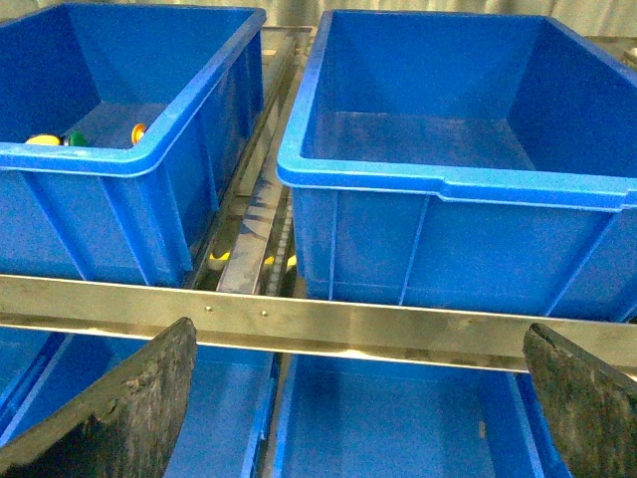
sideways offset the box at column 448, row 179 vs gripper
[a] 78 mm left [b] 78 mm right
b
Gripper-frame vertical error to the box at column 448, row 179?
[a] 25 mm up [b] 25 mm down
b
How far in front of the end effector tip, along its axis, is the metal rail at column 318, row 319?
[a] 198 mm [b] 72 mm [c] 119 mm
a
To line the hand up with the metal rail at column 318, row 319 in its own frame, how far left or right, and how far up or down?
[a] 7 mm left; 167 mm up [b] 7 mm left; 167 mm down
b
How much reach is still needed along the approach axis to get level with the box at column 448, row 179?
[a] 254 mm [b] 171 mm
b
